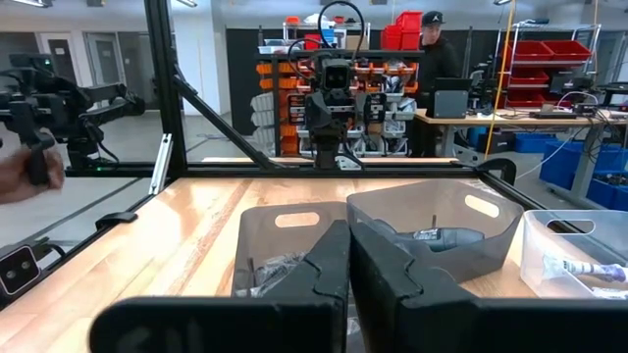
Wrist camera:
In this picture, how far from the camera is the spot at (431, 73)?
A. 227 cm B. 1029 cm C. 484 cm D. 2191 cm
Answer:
A
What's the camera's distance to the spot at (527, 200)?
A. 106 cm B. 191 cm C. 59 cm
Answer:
C
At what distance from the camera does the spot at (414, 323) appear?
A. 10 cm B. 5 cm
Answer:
B
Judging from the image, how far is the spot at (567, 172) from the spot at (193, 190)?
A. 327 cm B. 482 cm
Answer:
A
